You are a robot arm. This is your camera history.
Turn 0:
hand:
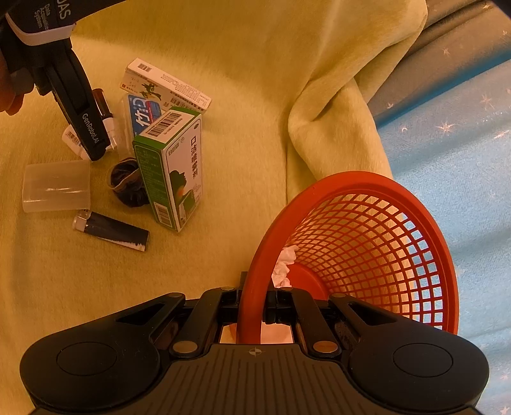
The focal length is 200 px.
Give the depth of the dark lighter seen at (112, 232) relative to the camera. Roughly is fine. 18 cm.
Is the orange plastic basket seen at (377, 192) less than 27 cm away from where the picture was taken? Yes.
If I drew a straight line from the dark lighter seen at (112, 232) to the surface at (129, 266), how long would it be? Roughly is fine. 4 cm.
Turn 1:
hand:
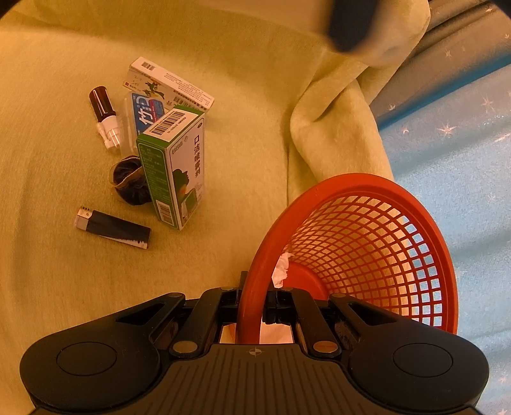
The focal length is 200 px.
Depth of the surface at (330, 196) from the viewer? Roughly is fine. 11 cm.
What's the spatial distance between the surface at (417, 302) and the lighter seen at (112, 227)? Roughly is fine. 30 cm.
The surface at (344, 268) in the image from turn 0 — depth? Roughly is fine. 20 cm.
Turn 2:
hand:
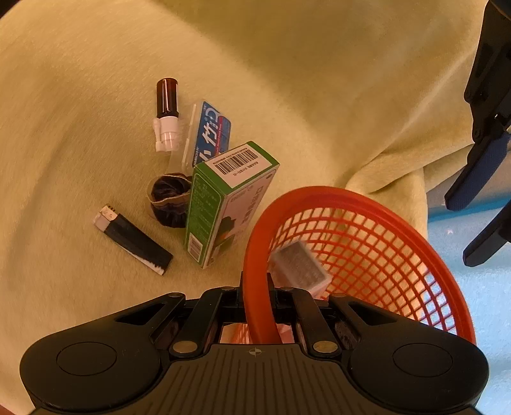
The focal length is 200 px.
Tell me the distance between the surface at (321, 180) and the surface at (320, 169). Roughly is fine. 2 cm.
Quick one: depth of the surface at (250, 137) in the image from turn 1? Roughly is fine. 31 cm.
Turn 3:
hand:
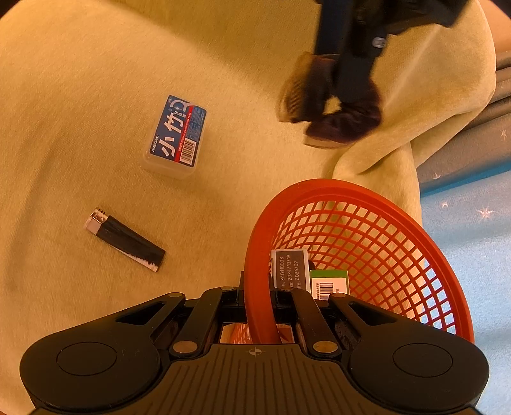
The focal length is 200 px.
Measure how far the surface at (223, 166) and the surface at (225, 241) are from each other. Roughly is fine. 9 cm.
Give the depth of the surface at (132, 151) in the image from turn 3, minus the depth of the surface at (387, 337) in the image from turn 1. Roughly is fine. 12 cm.
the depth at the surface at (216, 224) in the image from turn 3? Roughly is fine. 21 cm.
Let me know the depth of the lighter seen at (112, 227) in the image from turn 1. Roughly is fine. 17 cm.
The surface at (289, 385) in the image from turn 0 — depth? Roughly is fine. 4 cm.
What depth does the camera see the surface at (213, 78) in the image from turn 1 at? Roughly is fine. 31 cm.
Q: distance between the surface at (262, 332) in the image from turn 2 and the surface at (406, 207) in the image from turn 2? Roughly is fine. 35 cm.
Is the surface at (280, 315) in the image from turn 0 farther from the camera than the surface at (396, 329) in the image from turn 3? Yes.
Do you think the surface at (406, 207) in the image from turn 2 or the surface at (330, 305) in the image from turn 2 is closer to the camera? The surface at (330, 305) in the image from turn 2.
